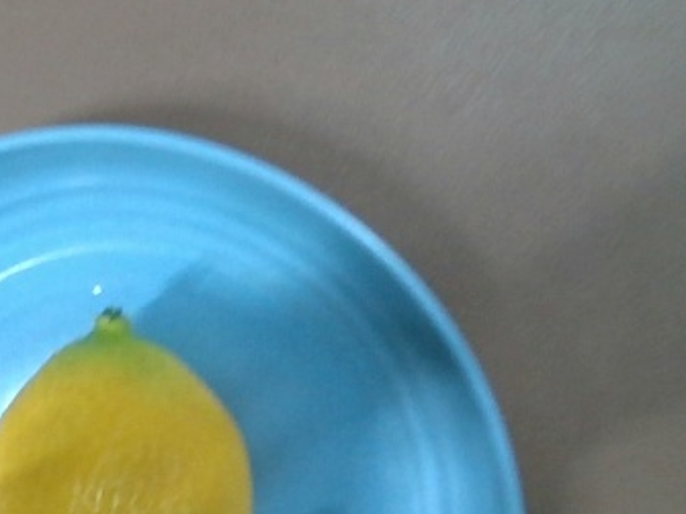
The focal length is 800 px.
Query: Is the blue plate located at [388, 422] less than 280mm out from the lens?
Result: yes
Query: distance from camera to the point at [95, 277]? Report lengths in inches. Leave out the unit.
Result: 7.5
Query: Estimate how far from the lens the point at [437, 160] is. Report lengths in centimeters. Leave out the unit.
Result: 19.5
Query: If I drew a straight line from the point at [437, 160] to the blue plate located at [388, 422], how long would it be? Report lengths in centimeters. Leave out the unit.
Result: 6.4
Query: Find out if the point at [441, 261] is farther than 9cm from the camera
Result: yes
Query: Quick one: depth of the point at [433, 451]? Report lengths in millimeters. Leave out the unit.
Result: 188
